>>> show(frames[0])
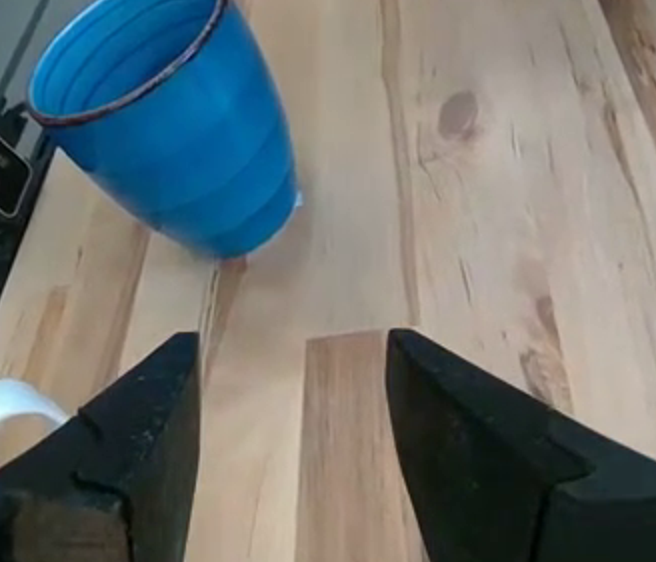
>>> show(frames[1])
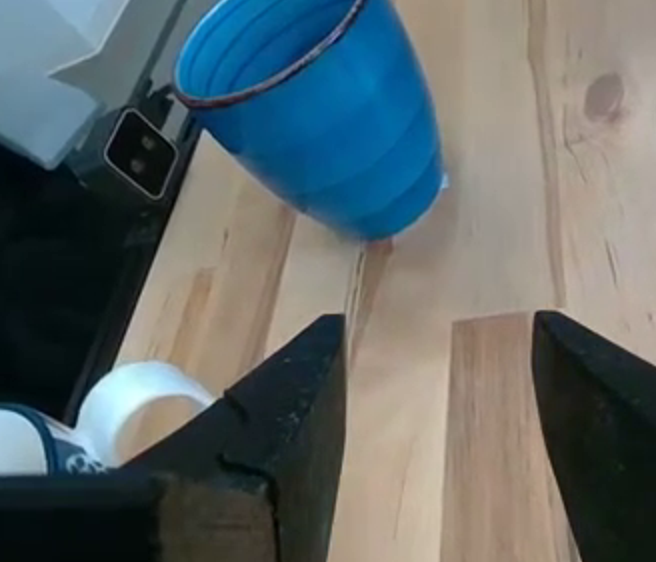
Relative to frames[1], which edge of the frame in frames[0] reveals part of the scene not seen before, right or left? right
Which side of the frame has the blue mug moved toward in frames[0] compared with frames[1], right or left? left
